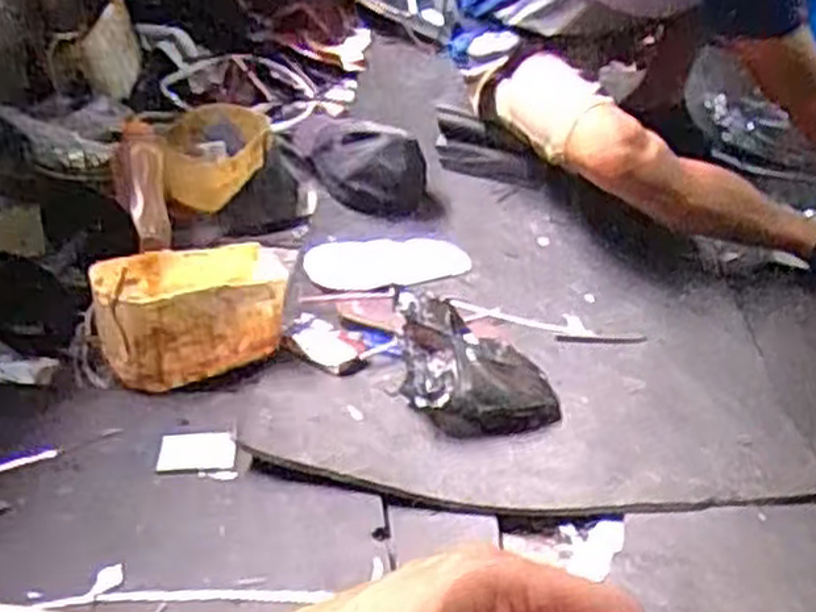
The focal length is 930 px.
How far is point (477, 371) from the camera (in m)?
1.02
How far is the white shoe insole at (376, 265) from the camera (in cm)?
132.0
